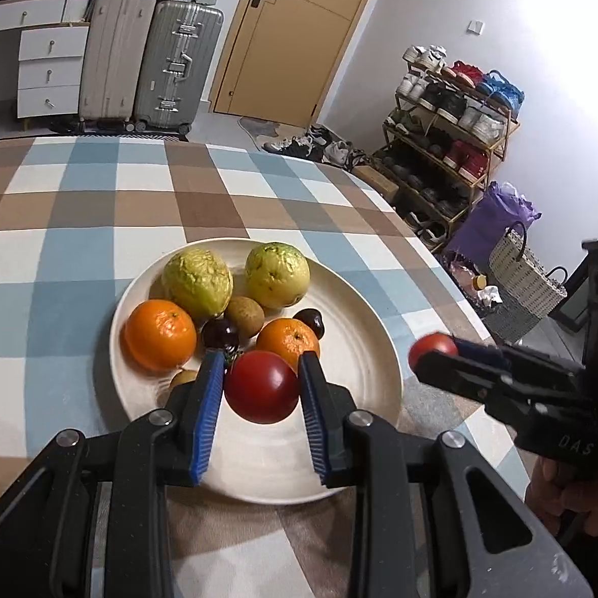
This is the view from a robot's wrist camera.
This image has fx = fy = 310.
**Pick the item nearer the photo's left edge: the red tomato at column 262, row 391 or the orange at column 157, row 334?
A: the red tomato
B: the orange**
B

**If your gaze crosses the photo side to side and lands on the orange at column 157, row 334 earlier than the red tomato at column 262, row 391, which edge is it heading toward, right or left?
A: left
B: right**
B

